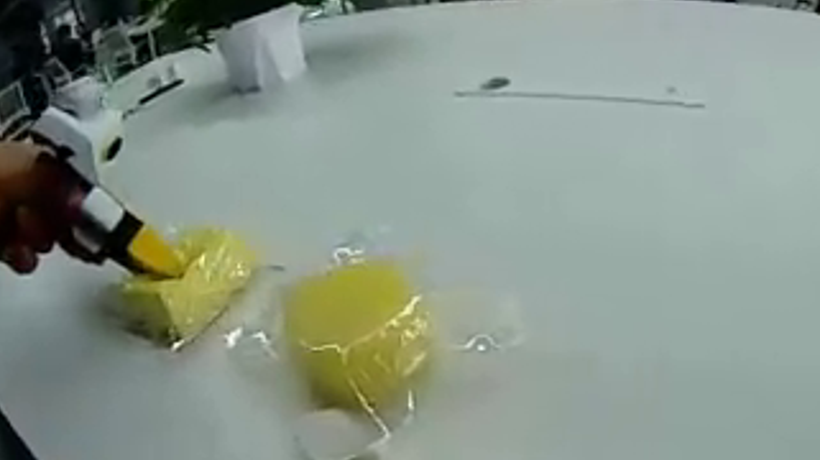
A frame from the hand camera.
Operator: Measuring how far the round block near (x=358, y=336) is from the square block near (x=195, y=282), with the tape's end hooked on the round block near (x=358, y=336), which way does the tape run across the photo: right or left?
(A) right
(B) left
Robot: (B) left
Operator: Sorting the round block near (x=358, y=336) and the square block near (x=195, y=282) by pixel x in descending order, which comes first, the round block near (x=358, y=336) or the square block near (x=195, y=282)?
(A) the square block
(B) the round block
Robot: (B) the round block
